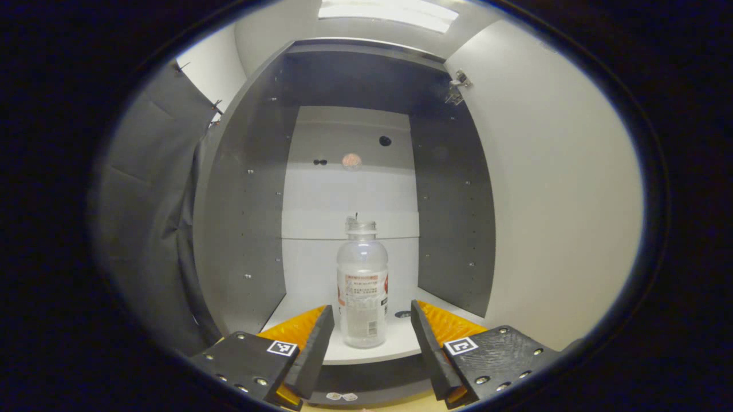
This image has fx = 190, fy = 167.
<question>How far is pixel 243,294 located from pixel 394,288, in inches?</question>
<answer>Roughly 14.7 inches.</answer>
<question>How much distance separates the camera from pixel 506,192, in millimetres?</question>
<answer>Roughly 209 millimetres.</answer>
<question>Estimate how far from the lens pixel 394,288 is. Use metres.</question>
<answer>Roughly 0.436 metres.</answer>
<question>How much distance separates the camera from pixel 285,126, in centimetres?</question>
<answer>Roughly 36.7 centimetres.</answer>
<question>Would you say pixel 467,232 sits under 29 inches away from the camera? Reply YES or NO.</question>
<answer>YES.</answer>
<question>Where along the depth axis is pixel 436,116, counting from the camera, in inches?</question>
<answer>Roughly 15.0 inches.</answer>
